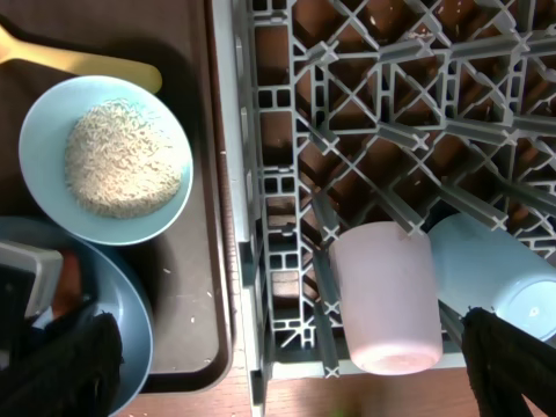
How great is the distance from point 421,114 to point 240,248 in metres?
0.177

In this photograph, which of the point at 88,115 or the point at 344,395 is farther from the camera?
the point at 344,395

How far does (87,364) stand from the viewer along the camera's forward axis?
8.2 centimetres

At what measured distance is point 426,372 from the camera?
38.3cm

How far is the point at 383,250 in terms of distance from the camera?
0.249m

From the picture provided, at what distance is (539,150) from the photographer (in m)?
0.295

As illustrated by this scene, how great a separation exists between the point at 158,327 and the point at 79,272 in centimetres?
8.9

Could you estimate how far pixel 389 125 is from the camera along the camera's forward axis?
0.276 metres

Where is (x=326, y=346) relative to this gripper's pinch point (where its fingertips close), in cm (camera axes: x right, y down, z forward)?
(3.6, 7.1, 19.1)

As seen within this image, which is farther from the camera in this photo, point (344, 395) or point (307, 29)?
point (344, 395)

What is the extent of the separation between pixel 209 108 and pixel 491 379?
0.864 ft

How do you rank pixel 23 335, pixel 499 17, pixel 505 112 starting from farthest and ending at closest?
pixel 505 112, pixel 499 17, pixel 23 335

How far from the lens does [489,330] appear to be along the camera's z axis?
0.083 m

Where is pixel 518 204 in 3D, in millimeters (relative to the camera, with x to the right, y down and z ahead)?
(206, -3, 316)

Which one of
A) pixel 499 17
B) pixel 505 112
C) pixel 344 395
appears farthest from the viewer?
pixel 344 395

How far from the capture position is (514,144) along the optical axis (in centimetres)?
29.1

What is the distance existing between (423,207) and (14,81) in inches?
13.33

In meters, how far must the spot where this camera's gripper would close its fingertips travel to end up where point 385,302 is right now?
0.156

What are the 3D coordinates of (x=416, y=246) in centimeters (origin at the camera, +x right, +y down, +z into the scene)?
(9.4, 2.5, 25.2)

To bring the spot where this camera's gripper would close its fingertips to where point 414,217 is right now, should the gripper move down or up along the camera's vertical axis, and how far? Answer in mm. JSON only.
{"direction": "up", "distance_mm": 29}

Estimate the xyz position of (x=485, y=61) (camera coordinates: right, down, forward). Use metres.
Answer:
(0.157, -0.110, 0.278)

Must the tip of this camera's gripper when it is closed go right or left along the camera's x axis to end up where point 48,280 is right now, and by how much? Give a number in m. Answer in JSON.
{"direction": "left", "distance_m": 0.149}

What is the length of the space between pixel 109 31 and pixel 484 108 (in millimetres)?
293

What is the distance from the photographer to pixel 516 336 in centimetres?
7.6

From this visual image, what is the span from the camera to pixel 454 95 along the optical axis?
28.1 centimetres

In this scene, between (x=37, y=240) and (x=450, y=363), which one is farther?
(x=450, y=363)

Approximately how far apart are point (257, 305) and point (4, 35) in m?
0.264
